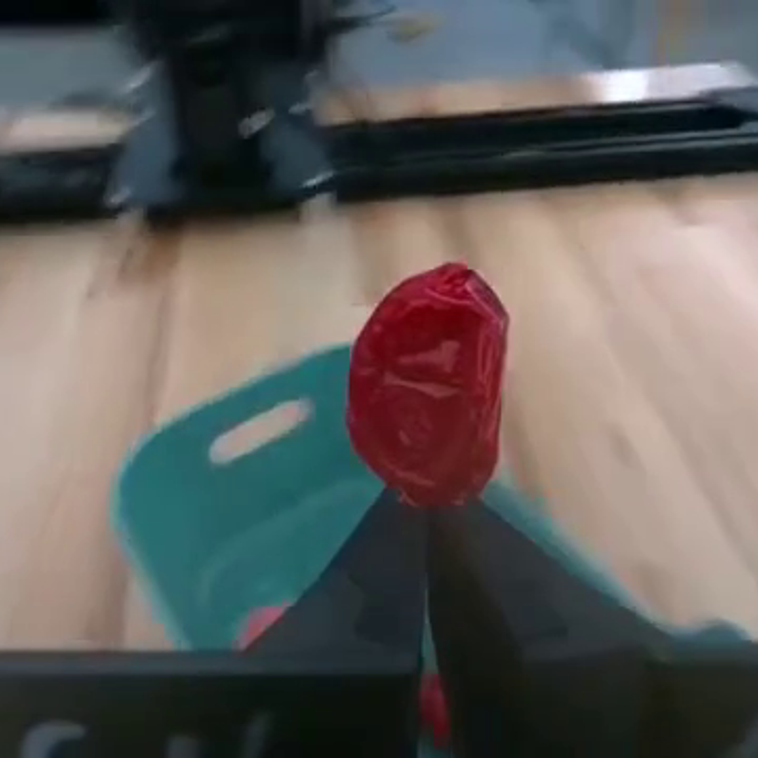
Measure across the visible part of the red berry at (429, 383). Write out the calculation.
Real size ~ 2.1 cm
Opposite edges: (350, 377), (502, 389)
Size in pixels = sqrt((502 - 350)**2 + (389 - 377)**2) = 152 px
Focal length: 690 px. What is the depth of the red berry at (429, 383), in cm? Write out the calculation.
Distance = focal length * real size / size in pixels = 690 * 2.1 / 152 = 9.5 cm
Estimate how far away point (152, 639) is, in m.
0.212
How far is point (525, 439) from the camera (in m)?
0.270
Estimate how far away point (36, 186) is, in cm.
39.9
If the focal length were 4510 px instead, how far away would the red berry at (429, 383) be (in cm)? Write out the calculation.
Distance = focal length * real size / size in pixels = 4510 * 2.1 / 152 = 62.3 cm
